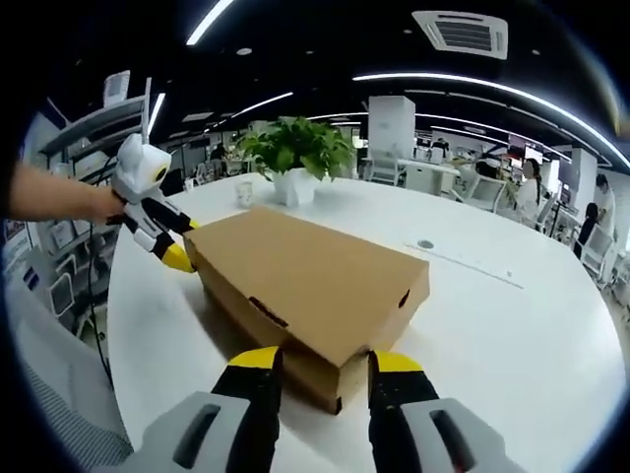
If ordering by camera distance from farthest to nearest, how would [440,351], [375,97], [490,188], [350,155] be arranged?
[375,97], [490,188], [350,155], [440,351]

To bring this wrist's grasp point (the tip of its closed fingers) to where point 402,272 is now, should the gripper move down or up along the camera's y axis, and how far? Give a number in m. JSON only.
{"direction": "up", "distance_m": 0.038}

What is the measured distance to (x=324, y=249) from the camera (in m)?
0.203

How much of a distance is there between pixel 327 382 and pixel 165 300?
310 mm

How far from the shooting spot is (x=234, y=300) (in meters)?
0.162

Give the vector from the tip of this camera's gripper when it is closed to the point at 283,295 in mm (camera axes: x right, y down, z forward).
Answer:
(-40, -25, 20)

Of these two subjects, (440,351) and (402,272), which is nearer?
(402,272)

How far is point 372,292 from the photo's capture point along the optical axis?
0.151 m

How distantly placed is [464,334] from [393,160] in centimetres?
328.8

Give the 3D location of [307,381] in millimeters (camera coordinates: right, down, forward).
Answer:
(-12, 98, 136)

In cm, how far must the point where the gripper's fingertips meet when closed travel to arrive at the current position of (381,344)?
3.1

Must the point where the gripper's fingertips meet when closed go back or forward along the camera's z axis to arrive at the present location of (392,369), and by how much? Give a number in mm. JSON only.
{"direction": "back", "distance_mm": 42}

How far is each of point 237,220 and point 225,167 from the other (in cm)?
548.7

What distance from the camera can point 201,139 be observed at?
16.437ft

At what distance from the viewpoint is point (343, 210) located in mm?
633

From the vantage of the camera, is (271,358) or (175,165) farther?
(175,165)

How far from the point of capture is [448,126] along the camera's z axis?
183.45 inches

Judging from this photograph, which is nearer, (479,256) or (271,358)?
(271,358)

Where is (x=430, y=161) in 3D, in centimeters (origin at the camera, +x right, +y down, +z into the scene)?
(262.1, -225.7, 428.2)

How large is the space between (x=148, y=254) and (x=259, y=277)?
48.4 cm

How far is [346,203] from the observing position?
70.8 cm

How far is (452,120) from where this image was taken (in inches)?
171.35

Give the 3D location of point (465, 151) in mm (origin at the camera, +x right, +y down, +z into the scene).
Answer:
(4167, -3003, 4570)

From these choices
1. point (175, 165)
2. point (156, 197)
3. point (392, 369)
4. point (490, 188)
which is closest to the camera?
point (392, 369)

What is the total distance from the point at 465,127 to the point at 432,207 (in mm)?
6410

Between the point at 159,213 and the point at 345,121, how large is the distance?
6.348 metres

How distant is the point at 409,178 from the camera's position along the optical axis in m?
2.795
